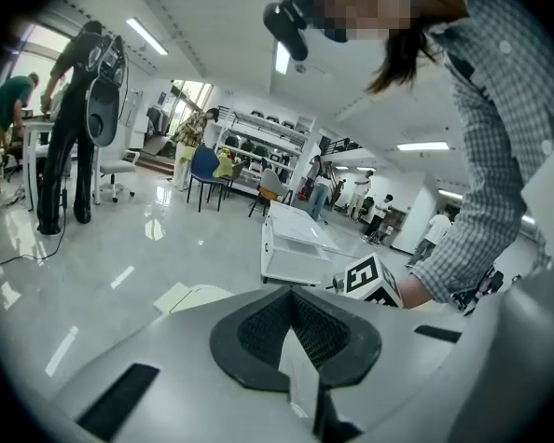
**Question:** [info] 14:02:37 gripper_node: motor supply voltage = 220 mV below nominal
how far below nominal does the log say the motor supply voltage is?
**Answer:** it's 220 mV below nominal.

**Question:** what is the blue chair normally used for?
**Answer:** sitting on

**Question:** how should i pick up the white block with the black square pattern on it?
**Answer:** hold it by its edges, keeping the pattern uncovered

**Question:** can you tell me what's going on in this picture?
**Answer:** a fisheye view of a bright, busy workspace with several people standing around, chairs and shelves in the background, and someone in a checked shirt reaching down near a gripper in front.

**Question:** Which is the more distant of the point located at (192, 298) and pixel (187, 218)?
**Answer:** Pixel (187, 218) is the farther one.

